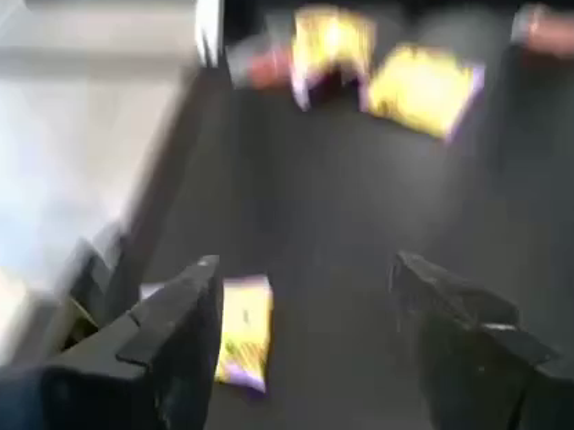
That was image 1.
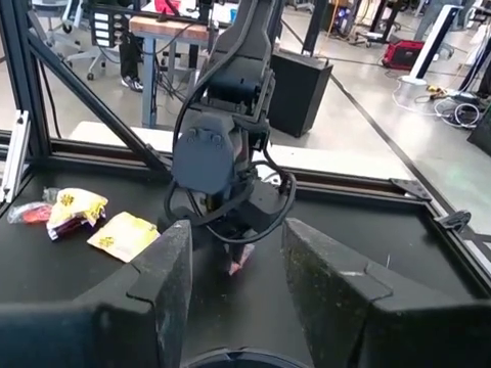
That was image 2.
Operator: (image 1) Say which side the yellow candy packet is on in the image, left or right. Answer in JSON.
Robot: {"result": "right"}
